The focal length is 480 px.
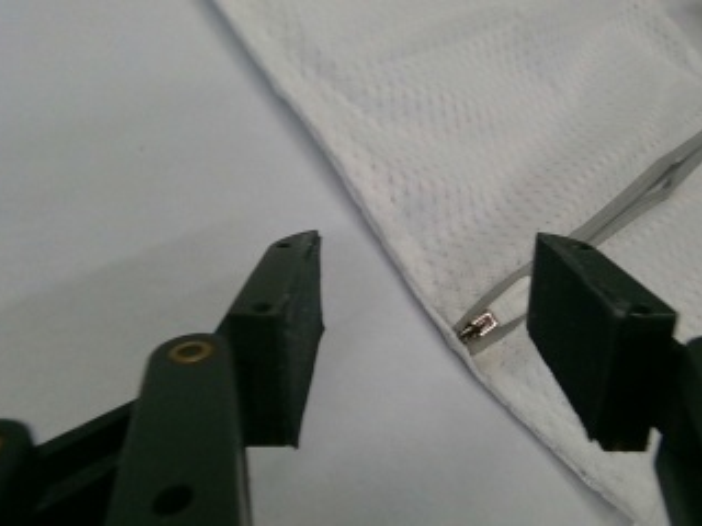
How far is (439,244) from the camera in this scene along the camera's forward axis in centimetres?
17.4

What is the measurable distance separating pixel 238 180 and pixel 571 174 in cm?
14.7

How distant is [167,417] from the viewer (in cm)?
5.9

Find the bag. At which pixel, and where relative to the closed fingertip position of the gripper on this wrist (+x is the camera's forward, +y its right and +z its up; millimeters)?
(527, 141), offset (102, 64, 58)

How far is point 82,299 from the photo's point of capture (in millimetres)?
134

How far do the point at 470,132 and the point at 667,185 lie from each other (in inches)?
4.44

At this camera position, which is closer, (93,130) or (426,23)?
(93,130)

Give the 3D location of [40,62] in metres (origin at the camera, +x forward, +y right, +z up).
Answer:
(0.160, -0.100, 0.065)

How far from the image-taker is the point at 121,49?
17.1cm

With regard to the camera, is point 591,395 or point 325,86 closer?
point 591,395

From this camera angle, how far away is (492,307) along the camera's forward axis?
166 mm

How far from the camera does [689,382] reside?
63mm

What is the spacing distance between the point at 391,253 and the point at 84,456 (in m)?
0.118

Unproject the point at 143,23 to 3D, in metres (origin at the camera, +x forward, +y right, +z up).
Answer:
(0.178, -0.075, 0.088)

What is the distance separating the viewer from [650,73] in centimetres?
26.8

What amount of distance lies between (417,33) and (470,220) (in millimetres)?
97

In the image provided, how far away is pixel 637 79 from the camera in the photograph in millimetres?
261

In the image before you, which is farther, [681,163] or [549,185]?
[681,163]
